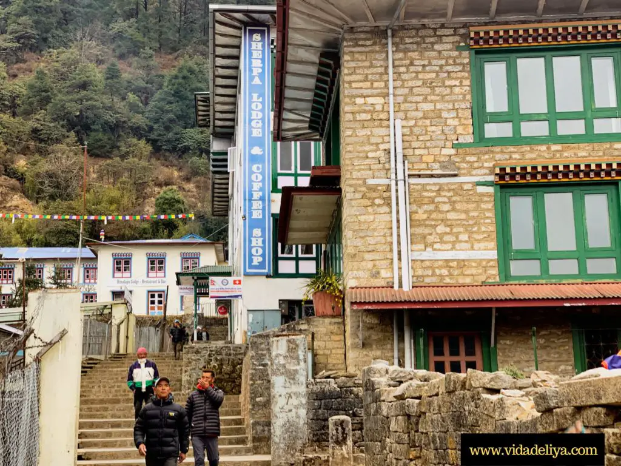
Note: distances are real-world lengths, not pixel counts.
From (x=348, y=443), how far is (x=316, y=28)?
25.9 ft

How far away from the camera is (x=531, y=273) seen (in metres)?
15.6

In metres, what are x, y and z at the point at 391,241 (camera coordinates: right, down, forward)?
(1.50, 0.15, 15.61)

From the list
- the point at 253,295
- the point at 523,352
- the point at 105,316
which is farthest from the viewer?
the point at 105,316

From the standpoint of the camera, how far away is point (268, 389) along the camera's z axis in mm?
15711

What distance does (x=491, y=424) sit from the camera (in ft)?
22.5

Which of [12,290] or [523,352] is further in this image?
[12,290]

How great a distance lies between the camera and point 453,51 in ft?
52.7

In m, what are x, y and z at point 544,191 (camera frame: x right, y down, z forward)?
(4.39, -0.78, 15.77)

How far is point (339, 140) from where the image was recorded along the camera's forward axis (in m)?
18.8

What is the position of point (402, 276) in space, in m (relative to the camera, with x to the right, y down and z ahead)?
(1.69, 0.80, 15.37)

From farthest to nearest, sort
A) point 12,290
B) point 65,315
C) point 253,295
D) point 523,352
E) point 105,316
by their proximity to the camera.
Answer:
point 12,290
point 105,316
point 253,295
point 523,352
point 65,315

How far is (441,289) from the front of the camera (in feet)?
49.9

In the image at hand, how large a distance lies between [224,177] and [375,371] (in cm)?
3274

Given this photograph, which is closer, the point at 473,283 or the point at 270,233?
the point at 473,283

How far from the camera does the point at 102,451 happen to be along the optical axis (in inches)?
593

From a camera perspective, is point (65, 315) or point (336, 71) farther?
point (336, 71)

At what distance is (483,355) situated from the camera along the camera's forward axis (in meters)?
15.4

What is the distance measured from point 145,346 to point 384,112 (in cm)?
2518

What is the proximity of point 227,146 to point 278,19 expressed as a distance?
995 inches

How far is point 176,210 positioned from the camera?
76125 millimetres

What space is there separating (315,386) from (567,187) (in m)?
6.03

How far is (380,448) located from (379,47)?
27.2 ft
